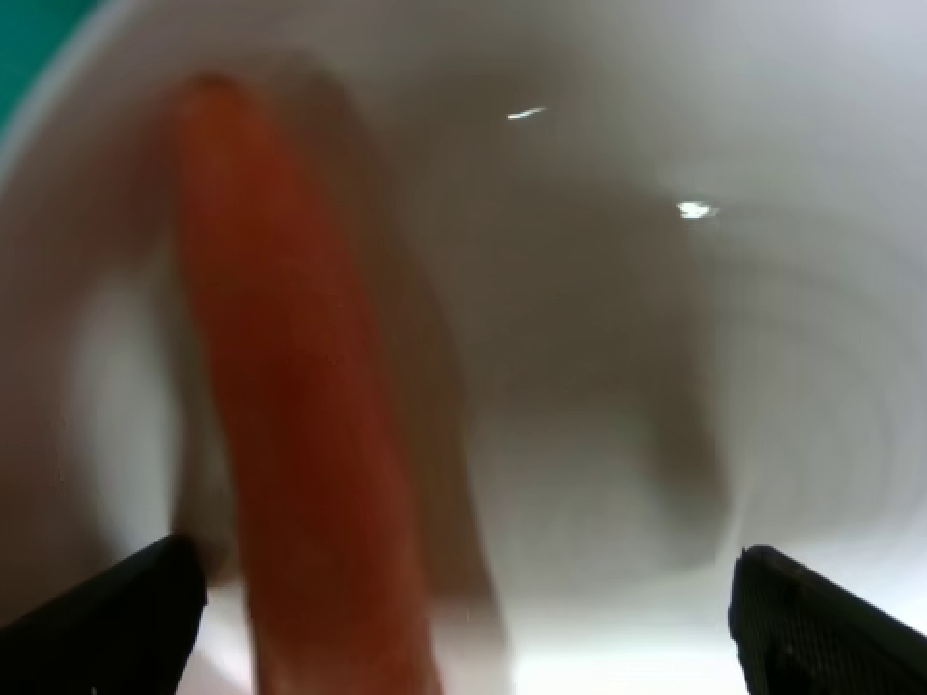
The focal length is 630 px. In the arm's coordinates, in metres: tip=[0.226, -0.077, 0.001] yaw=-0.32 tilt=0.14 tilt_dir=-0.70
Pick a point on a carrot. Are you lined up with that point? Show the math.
Carrot: pixel (267, 269)
Where the gripper would land: (458, 542)
Gap right in the image: about -0.022 m
Gap up in the image: about 0.051 m
Image right, in the arm's axes = (cos(yaw), sin(yaw)) = (cos(-0.32), sin(-0.32)) = (0.949, -0.315)
Image up, in the arm's axes = (-sin(yaw), cos(yaw)) = (0.315, 0.949)
Move = gap right * image right + gap up * image up = -0.022 * (0.949, -0.315) + 0.051 * (0.315, 0.949) = (-0.005, 0.055) m
Goal = tip + move = (0.226, -0.077) + (-0.005, 0.055) = (0.221, -0.022) m
Distance to move = sqrt((-0.005)^2 + 0.055^2) = 0.055 m
Lined up (within 0.02 m)? 0.055 >= 0.02, so no
